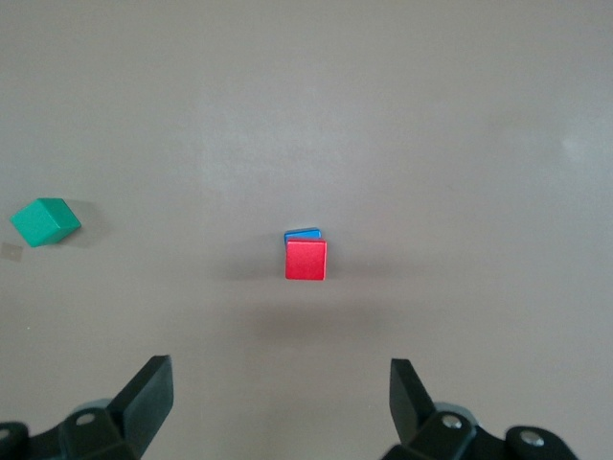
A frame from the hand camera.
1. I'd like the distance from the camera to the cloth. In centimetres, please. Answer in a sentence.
I can't spot any cloth.
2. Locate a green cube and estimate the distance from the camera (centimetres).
(44, 220), 48.7 cm
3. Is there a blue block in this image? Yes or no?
yes
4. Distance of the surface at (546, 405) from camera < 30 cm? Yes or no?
no
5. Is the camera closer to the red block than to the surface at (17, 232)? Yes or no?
yes
